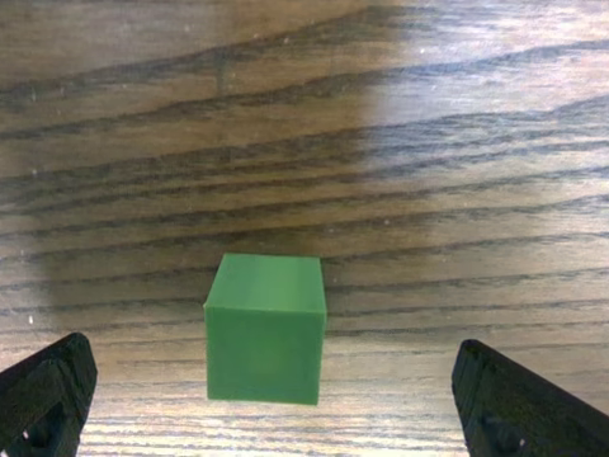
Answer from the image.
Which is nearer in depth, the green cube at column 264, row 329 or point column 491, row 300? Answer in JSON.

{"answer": "green cube at column 264, row 329"}

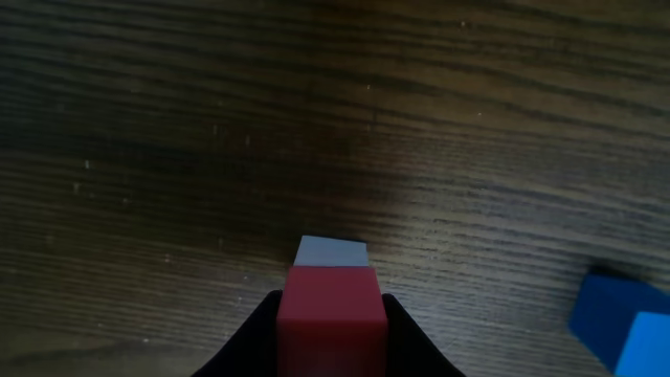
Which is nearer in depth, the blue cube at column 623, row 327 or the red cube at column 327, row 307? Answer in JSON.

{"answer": "red cube"}

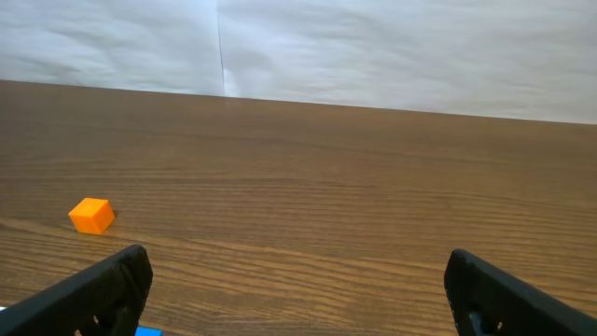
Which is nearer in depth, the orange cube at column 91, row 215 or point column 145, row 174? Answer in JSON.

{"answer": "orange cube at column 91, row 215"}

